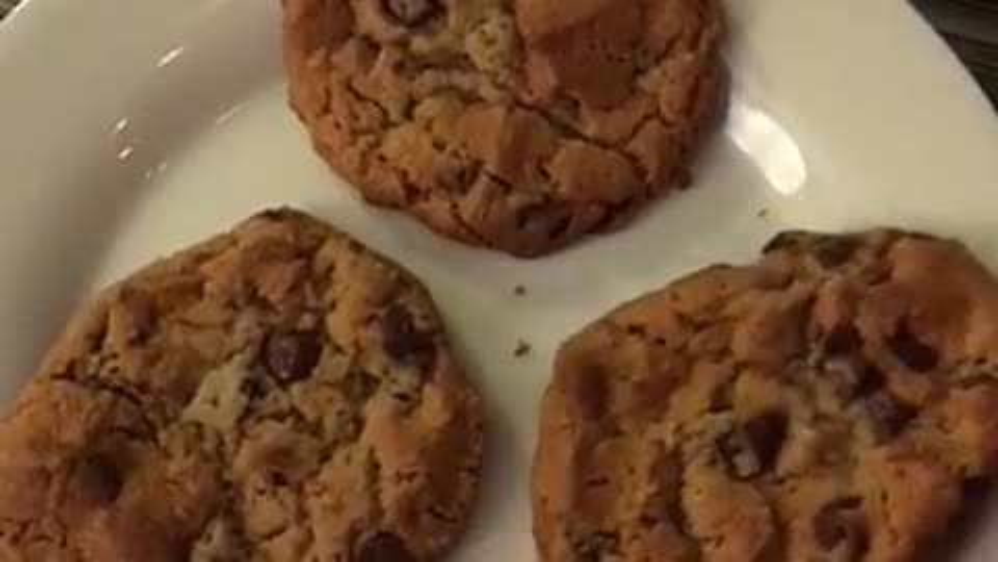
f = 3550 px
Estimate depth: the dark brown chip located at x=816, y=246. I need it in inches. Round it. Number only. 22
